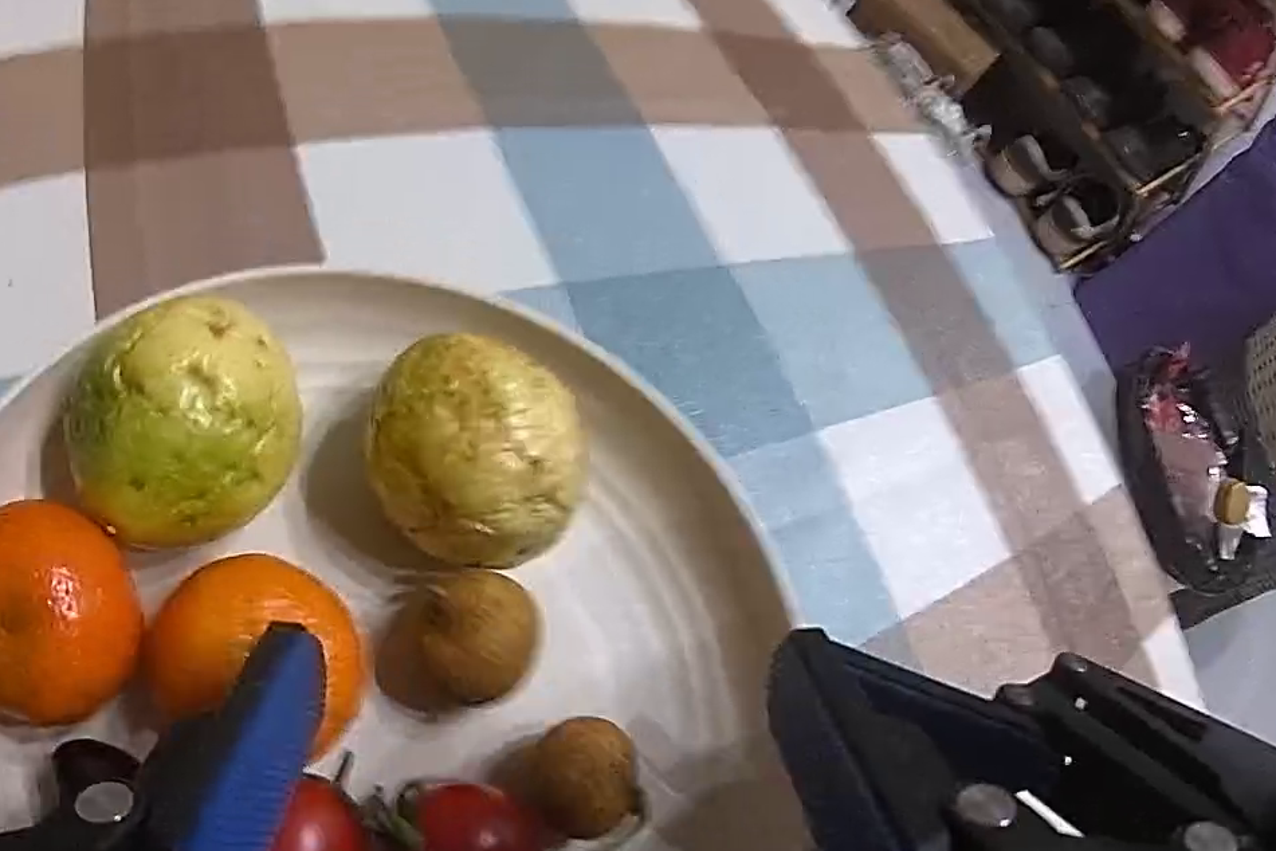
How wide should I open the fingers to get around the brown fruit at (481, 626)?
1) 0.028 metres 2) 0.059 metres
1) 0.028 metres
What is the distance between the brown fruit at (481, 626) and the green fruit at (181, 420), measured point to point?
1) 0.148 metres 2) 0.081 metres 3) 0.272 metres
2) 0.081 metres
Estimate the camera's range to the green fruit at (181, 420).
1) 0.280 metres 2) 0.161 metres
2) 0.161 metres
